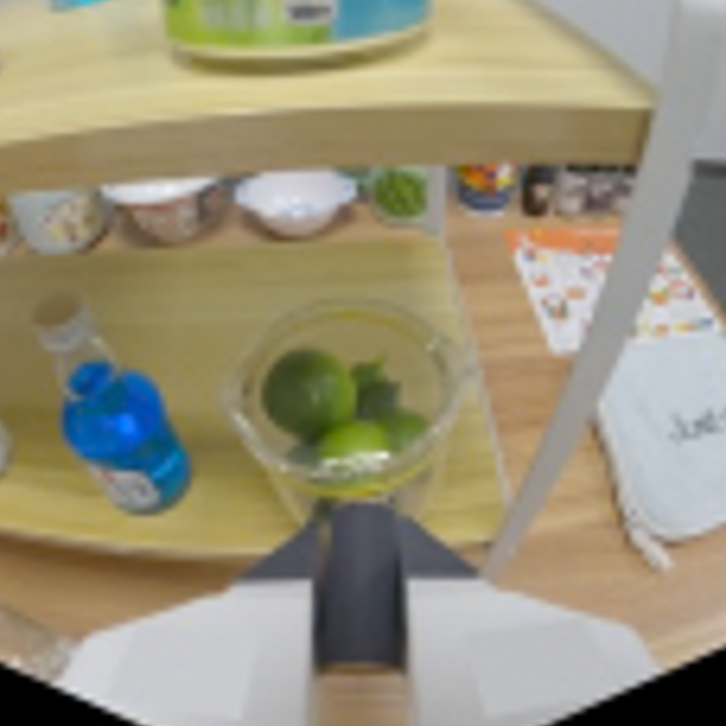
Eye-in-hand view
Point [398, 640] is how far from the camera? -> 10.6 centimeters
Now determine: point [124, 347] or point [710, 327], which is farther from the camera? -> point [710, 327]
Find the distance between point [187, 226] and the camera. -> 55.6 centimeters
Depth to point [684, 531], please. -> 33.8 centimeters
